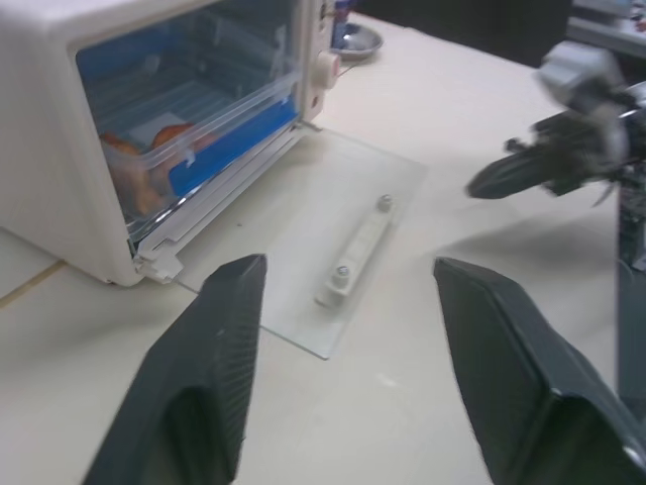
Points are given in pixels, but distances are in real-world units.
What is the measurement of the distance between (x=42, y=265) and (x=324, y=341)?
22.5 centimetres

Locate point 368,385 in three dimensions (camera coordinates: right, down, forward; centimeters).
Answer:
(3.1, 9.4, 26.5)

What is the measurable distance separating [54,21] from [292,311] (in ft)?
0.706

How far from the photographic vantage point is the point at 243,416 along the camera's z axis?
2.93 inches

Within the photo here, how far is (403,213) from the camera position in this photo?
1.250 ft

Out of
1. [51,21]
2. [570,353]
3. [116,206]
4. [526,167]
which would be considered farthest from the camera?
[526,167]

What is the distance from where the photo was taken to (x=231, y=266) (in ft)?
0.296

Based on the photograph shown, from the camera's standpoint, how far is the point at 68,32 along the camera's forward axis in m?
0.161

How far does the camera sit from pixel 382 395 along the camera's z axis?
260 millimetres

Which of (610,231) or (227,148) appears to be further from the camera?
(610,231)

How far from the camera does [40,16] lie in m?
0.155

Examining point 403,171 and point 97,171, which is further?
point 403,171

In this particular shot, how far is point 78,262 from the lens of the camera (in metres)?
0.263

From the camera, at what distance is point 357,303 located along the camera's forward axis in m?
0.306

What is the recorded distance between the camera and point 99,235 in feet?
0.746

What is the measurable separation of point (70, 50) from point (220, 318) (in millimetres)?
161

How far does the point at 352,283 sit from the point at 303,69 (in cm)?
20.3

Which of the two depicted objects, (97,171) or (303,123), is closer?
(97,171)

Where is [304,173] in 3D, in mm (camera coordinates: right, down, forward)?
(-19, -73, 412)

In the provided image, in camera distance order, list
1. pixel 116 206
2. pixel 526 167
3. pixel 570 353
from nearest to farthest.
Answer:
pixel 570 353 < pixel 116 206 < pixel 526 167

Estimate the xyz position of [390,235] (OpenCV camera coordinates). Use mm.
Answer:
(60, -7, 359)

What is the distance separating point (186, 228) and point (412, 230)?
0.199 meters

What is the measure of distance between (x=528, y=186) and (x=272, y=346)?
251mm
